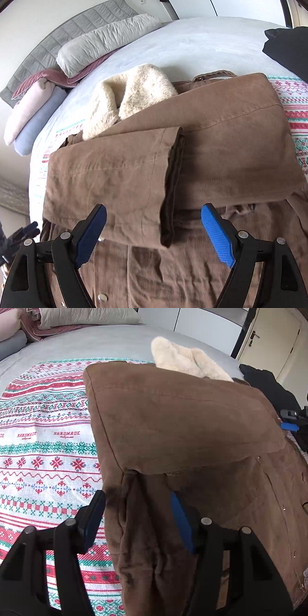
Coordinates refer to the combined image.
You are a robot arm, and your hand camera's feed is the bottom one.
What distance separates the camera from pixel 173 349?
0.958ft

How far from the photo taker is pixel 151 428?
6.07 inches

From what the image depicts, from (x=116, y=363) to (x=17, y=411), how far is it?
0.653ft

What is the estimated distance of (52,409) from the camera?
18.4 cm

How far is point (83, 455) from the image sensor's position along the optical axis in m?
0.157

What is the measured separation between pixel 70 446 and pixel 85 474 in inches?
1.75

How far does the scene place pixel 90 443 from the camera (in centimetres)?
16.7

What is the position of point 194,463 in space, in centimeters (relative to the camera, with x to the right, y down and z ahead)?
(4.5, 0.1, 15.7)

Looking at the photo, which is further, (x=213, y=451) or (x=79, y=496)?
(x=213, y=451)

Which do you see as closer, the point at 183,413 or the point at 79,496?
the point at 79,496

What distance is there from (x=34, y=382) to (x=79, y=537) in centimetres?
34.7

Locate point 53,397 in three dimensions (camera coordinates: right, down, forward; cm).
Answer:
(-17.8, -11.8, 19.8)

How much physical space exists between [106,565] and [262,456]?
281 millimetres

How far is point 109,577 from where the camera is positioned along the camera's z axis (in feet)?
0.315

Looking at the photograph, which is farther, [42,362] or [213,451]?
[42,362]

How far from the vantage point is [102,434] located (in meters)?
0.143

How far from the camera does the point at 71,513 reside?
0.393ft
